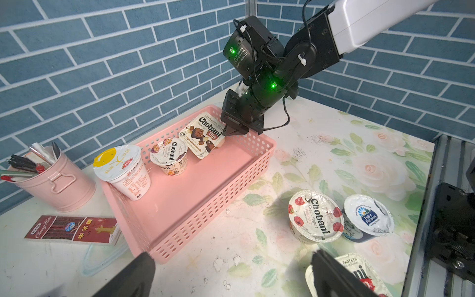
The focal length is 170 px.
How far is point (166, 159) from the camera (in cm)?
40.3
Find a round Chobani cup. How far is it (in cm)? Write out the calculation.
Pixel: (317, 222)
Edges: (290, 219), (341, 213)
Size in the image = sqrt((341 - 290)**2 + (219 - 213)**2) = 51 px
Actual size ~ 9.5 cm
Depth = focal length * actual size / size in the image = 170 * 9.5 / 51 = 31.7 cm
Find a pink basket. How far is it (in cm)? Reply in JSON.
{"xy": [160, 221], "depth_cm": 36.3}
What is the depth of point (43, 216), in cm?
37.2
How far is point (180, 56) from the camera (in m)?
0.561
